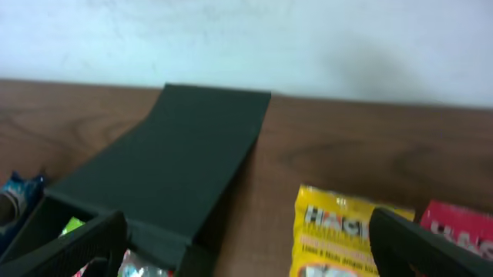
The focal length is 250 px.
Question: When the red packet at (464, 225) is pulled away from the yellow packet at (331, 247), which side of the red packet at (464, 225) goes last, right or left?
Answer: left

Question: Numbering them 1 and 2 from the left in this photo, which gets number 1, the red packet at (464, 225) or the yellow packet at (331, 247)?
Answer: the yellow packet

